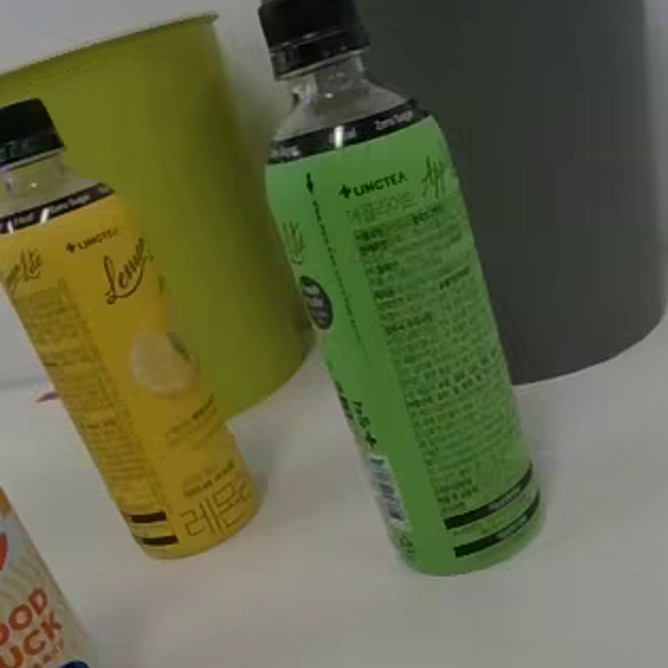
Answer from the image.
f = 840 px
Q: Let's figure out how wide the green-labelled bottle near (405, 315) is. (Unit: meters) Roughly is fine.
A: Around 0.06 m
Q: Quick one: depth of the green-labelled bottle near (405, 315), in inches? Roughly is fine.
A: Around 11 in
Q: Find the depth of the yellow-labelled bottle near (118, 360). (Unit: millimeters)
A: Around 352 mm
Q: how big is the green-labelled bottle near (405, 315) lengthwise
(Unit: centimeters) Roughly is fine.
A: Around 19 cm
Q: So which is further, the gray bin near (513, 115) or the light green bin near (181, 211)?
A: The light green bin
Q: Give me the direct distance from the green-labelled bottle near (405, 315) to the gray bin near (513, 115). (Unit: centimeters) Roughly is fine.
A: Around 16 cm
